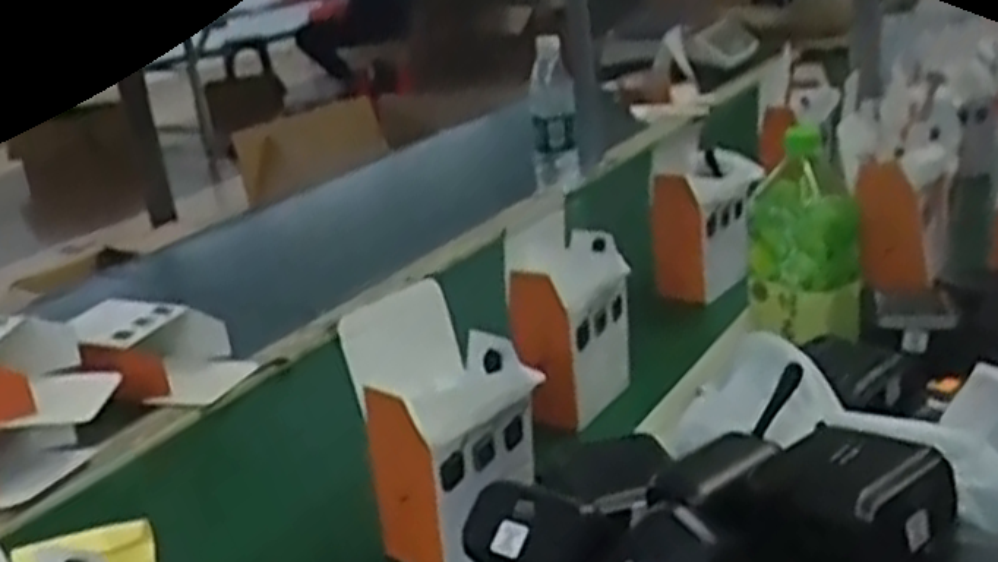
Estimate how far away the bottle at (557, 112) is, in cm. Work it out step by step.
Endpoints: (546, 34), (561, 187)
True span ≈ 24.2 cm
Span in the image = sqrt((561 - 546)^2 + (187 - 34)^2) = 154 px
Focal length ≈ 1060 px
Depth = focal length * true span / span in the image = 1060 * 24.2 / 154 = 166.6 cm
